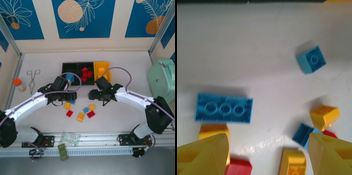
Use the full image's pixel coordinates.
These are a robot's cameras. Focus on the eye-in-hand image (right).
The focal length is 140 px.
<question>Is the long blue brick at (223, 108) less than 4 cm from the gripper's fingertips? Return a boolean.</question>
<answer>false</answer>
